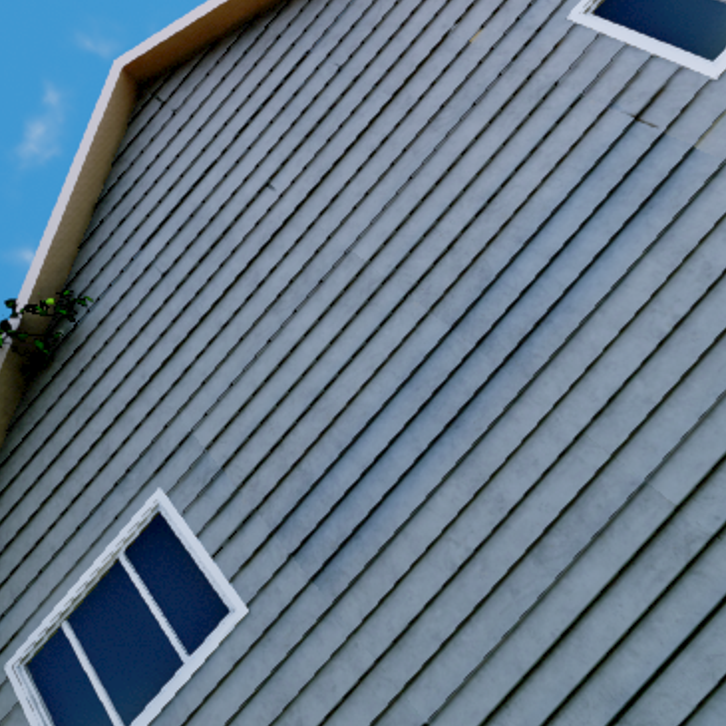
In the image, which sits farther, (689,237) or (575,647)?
(689,237)

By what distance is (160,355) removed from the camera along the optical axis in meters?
5.95

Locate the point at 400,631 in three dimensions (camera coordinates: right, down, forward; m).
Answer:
(0.25, 1.75, 3.97)

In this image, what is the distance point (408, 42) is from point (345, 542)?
4.38m

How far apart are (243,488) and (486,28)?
4309 millimetres

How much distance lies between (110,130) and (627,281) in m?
5.69

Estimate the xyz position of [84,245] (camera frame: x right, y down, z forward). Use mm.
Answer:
(-2802, -1151, 7058)

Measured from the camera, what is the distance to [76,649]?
5.19 metres

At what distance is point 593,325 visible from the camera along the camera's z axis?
4.17 metres

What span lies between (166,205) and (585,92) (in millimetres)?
4031

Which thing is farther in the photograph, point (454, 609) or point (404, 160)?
point (404, 160)

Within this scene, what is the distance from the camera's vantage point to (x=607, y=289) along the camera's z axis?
4211 mm

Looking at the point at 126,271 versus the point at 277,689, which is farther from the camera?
the point at 126,271

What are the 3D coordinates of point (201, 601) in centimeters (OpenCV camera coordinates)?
(-121, 183, 484)

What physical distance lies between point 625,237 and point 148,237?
450 centimetres

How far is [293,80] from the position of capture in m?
6.51

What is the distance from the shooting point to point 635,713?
319 centimetres

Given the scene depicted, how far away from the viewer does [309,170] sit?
5.96 metres

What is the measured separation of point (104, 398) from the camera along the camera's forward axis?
6056 millimetres

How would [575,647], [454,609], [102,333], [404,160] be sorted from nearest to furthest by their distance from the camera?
[575,647] < [454,609] < [404,160] < [102,333]

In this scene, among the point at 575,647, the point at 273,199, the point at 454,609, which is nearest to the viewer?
the point at 575,647

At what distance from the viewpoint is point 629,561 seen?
351cm

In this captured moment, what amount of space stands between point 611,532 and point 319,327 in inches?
109
